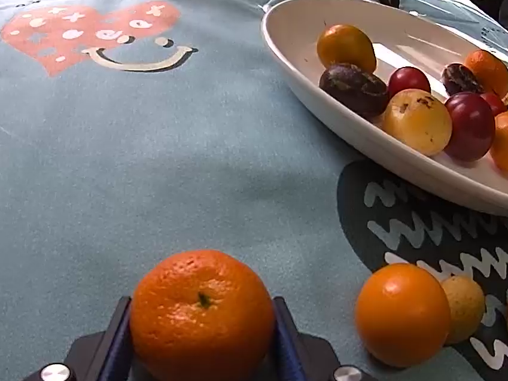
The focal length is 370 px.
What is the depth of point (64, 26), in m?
0.27
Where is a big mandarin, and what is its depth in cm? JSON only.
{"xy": [201, 311], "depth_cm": 9.5}
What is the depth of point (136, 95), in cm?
20.7
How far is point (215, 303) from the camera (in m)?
0.10
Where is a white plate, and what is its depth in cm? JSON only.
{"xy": [404, 40], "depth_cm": 28.4}
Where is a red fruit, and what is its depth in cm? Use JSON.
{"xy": [474, 122], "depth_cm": 16.0}
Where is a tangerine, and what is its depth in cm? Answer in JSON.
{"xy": [484, 65], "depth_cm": 21.5}
